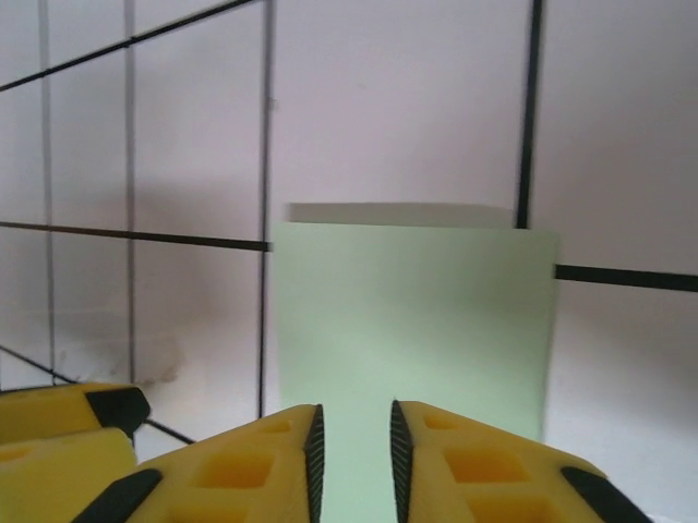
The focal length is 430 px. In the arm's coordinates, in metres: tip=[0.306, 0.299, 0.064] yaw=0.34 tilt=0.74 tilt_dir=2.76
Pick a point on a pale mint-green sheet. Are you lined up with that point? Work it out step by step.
Pale mint-green sheet: pixel (434, 316)
Where the gripper would land if lowered straight down: (450, 373)
Offset right in the picture ≈ -0.004 m
Offset up in the picture ≈ 0.017 m
Picture right, in the arm's axes = (cos(yaw), sin(yaw)) = (cos(0.34), sin(0.34)) = (0.943, 0.333)
Picture up, in the arm's axes = (-sin(yaw), cos(yaw)) = (-0.333, 0.943)
Move = offset right × picture right + offset up × picture up = -0.004 × (0.943, 0.333) + 0.017 × (-0.333, 0.943) = (-0.009, 0.015) m
Target = tip + move = (0.306, 0.299) + (-0.009, 0.015) = (0.297, 0.314) m
Length of the move = √((-0.009)² + 0.015²) = 0.017 m
Lined up (within 0.02 m)? 0.017 < 0.02, so yes
